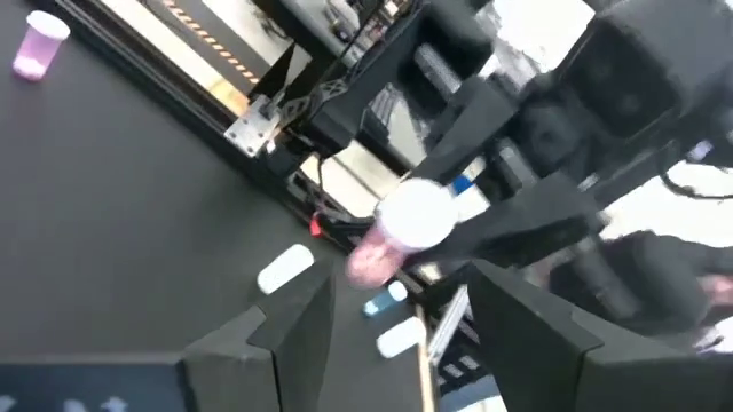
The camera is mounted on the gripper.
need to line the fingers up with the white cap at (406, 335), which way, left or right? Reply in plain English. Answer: Horizontally, the white cap at (406, 335) is offset from the gripper to the right.
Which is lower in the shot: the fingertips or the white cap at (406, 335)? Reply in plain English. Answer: In the shot, the white cap at (406, 335) appears lower than the fingertips.
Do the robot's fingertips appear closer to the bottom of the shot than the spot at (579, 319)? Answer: No.
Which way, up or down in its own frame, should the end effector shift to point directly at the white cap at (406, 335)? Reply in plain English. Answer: To aim directly at the white cap at (406, 335), the end effector must shift, in its own frame, down.
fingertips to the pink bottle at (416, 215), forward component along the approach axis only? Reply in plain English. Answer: Looking down the gripper's axis, the fingertips are behind the pink bottle at (416, 215) by 3.0 centimeters.
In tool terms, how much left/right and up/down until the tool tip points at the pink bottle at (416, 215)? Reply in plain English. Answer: Aligning the claw with the pink bottle at (416, 215) in the gripper's frame takes 0.7 centimeters right and 0.7 centimeters up.
